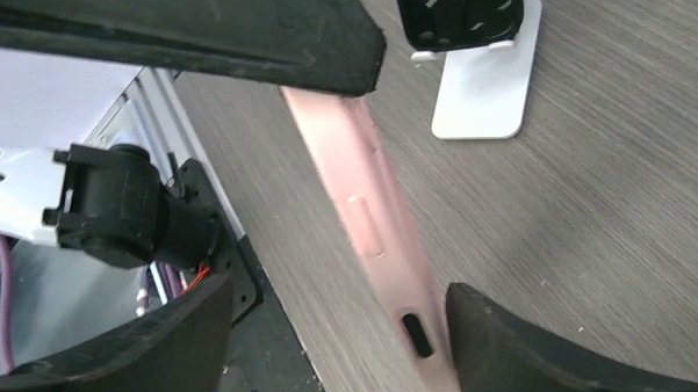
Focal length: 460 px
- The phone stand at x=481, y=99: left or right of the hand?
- right
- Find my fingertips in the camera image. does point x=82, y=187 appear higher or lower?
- higher
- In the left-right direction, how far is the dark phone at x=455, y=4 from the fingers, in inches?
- right by 2.7 inches
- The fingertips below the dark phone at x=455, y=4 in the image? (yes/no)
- yes
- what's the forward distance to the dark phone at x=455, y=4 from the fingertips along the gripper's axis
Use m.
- about 0.201 meters
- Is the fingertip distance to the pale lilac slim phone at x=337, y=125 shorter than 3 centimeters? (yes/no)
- no
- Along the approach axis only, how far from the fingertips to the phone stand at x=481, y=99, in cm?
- about 20.7 centimeters
